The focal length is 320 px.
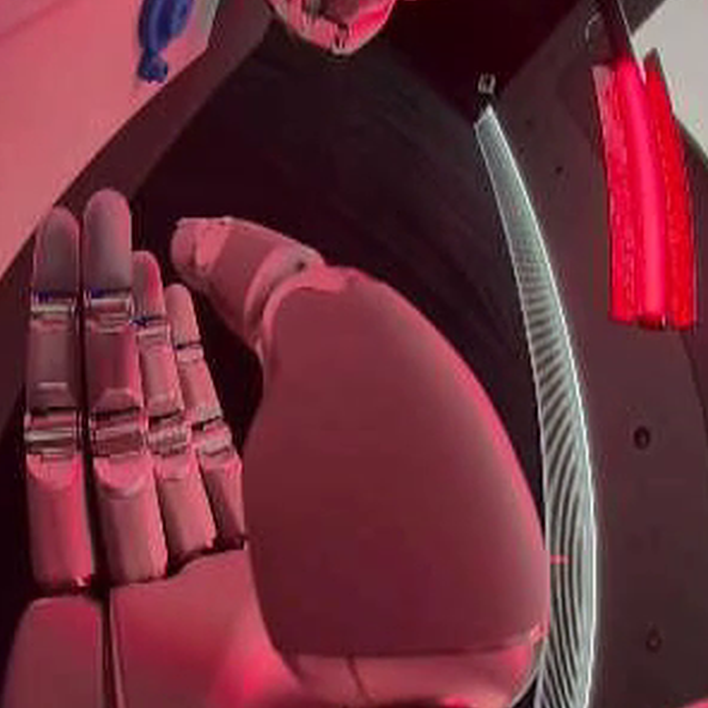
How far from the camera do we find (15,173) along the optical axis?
92 mm

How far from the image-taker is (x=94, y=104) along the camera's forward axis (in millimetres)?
142

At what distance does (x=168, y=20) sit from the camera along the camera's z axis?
0.16 metres

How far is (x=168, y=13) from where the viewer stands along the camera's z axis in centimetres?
15.7

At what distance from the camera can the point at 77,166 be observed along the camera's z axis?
6.08 inches

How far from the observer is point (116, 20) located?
0.386 ft

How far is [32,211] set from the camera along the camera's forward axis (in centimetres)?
12.0

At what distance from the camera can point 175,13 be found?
15.9cm

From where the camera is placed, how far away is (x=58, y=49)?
0.279ft
